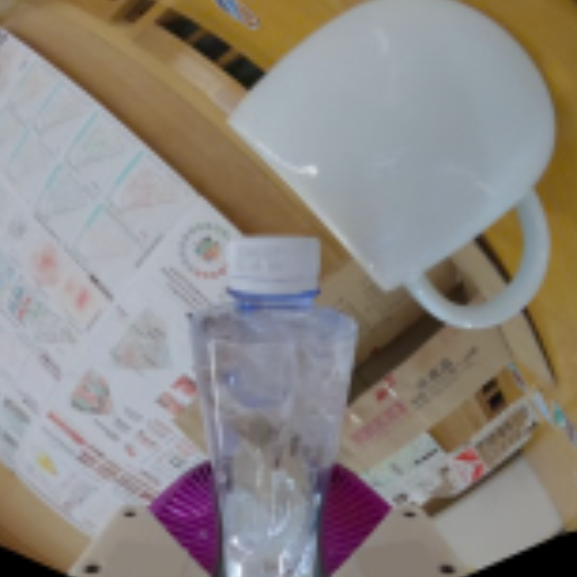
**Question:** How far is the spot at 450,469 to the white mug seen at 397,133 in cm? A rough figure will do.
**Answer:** roughly 48 centimeters

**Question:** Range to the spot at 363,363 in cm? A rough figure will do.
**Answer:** roughly 39 centimeters

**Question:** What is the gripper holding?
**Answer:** The gripper is holding a clear bottle with a white cap between its purple fingers.

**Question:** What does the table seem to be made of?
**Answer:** The table seems to be made of wood.

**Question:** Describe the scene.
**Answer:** A gripper with purple ridged fingers is around a clear, white-capped bottle. A white mug is tilted at the upper right, with its handle toward the lower right. Behind them are a printed sheet with colorful pictures, brown packaging with printed labels, and wooden surfaces.

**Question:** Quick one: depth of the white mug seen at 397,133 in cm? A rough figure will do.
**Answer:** roughly 7 centimeters

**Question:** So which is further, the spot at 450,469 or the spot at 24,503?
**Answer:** the spot at 24,503

